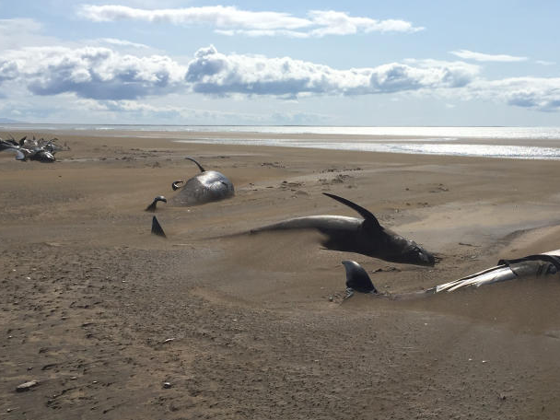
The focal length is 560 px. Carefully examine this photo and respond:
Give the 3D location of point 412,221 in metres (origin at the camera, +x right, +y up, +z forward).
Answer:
(2.39, -0.21, 9.88)

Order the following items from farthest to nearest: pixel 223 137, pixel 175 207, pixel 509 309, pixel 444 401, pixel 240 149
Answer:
1. pixel 223 137
2. pixel 240 149
3. pixel 175 207
4. pixel 509 309
5. pixel 444 401

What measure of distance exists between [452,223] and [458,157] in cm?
1758

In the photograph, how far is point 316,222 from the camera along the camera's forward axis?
8418 mm

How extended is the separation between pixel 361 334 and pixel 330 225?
374cm

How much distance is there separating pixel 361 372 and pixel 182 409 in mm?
1221

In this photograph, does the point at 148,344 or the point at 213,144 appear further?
the point at 213,144

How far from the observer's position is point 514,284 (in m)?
5.31

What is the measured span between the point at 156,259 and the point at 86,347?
2972 millimetres

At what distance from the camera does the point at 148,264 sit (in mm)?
7148

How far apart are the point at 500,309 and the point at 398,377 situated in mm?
1717

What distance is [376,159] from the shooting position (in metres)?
26.0

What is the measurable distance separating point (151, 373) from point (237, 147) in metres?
35.8

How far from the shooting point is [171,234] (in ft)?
30.5

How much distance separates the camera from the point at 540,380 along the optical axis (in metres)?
3.55

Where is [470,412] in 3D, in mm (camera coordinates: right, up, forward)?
(1138, -1214, 3210)

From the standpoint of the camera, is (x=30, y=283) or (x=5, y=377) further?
(x=30, y=283)

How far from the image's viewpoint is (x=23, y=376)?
4014 mm

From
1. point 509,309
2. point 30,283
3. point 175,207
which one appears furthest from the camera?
point 175,207

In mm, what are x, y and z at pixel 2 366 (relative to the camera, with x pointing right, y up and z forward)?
(-1956, -1112, 4178)

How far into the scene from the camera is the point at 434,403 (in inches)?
132

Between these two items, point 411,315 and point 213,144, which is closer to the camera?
point 411,315

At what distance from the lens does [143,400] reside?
3626mm
